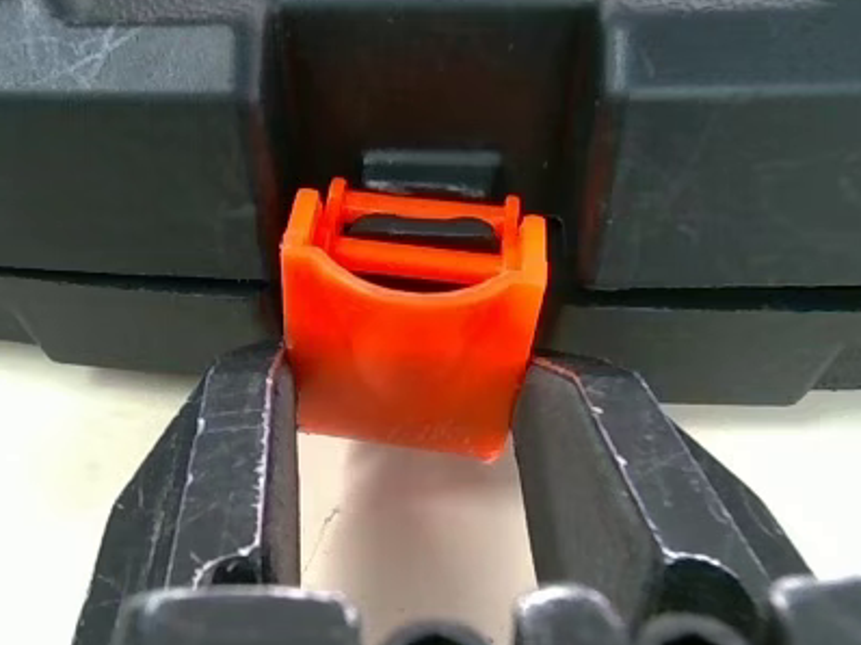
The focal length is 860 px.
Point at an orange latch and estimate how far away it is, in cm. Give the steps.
Pixel: (412, 358)
Edges: (284, 306), (532, 331)
Apparent size = √((532 − 284)² + (331 − 306)²) = 249 px
True size ≈ 2.6 cm
Distance = focal length × true size / apparent size = 860 × 2.6 / 249 = 9.0 cm
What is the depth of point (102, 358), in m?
0.13
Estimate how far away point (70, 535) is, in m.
0.12
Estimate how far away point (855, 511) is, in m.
0.12
